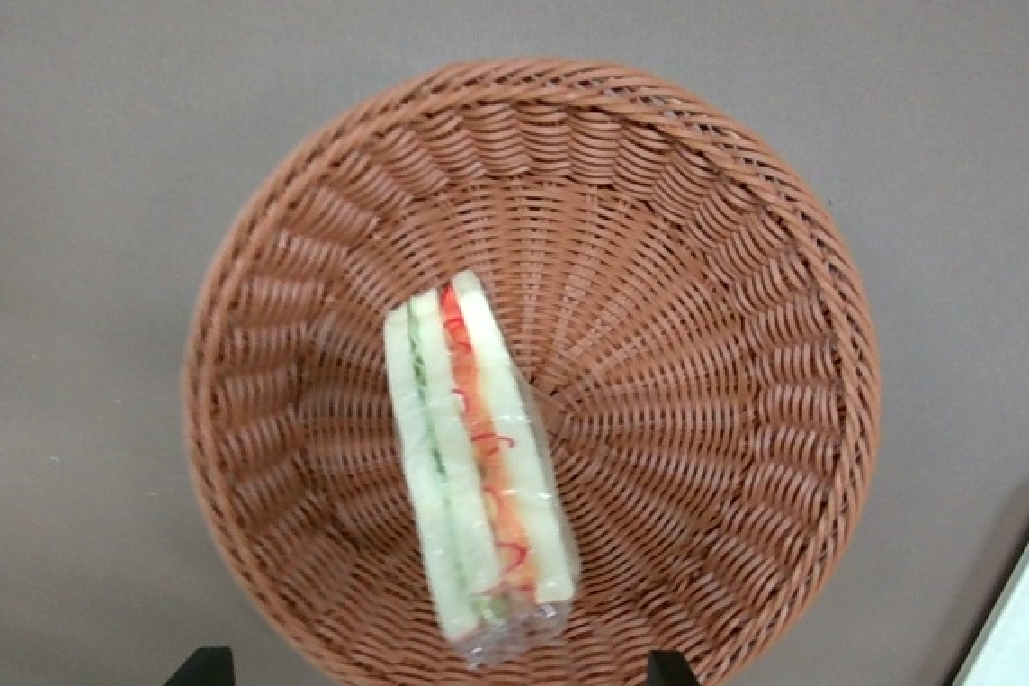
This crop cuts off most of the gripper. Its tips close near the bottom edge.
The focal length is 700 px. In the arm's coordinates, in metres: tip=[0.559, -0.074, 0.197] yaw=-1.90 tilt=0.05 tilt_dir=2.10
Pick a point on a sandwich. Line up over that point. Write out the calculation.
Sandwich: at (479, 467)
Spot straight below the gripper: (469, 538)
Offset right in the image ≈ 0.003 m
Offset up in the image ≈ 0.020 m
Image right, in the arm's axes = (cos(yaw), sin(yaw)) = (cos(-1.90), sin(-1.90)) = (-0.323, -0.946)
Image up, in the arm's axes = (-sin(yaw), cos(yaw)) = (0.946, -0.323)
Move = offset right · image right + offset up · image up = 0.003 · (-0.323, -0.946) + 0.020 · (0.946, -0.323) = (0.018, -0.009) m
New position = tip + move = (0.559, -0.074) + (0.018, -0.009) = (0.577, -0.083) m
Length of the move = √(0.018² + (-0.009)²) = 0.02012 m
Lined up already (within 0.02 m)? 0.02012 ≥ 0.02, so no
